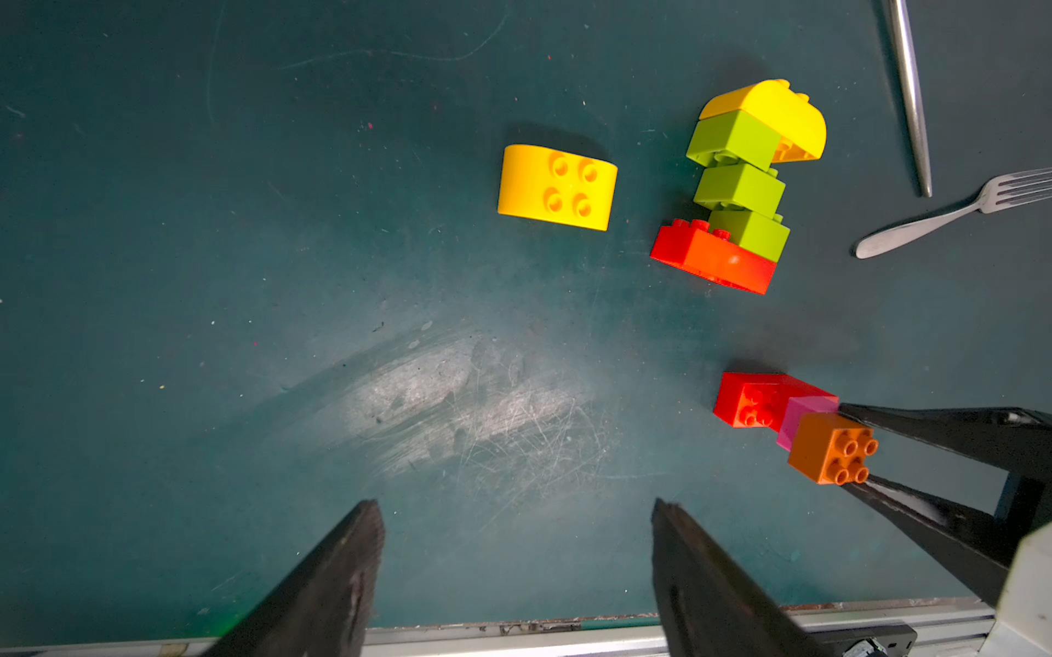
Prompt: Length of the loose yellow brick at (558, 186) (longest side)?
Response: About 5.9 cm, I think.

